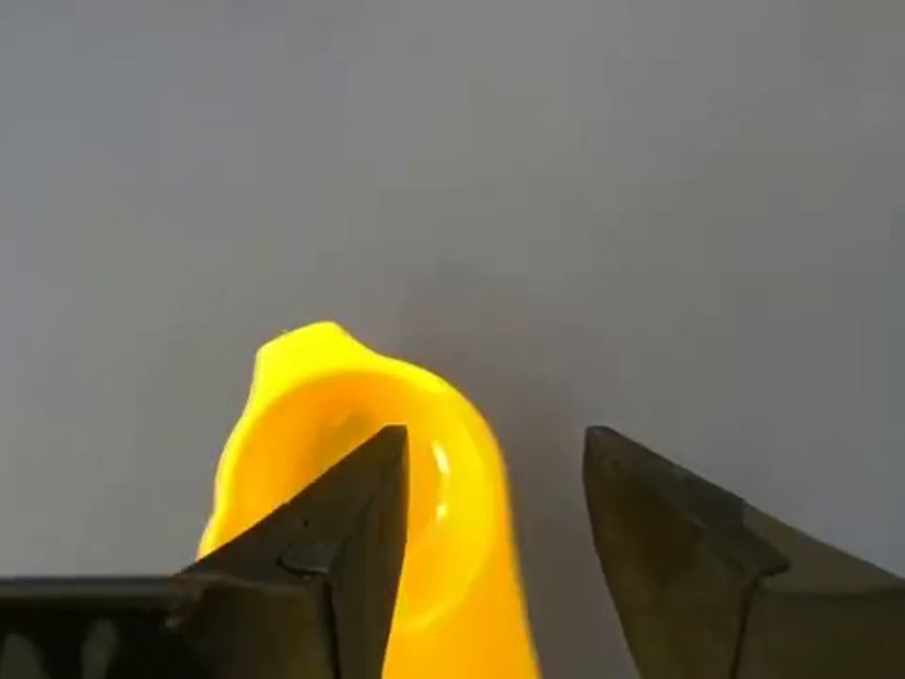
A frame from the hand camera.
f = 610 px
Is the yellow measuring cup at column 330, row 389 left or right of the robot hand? left
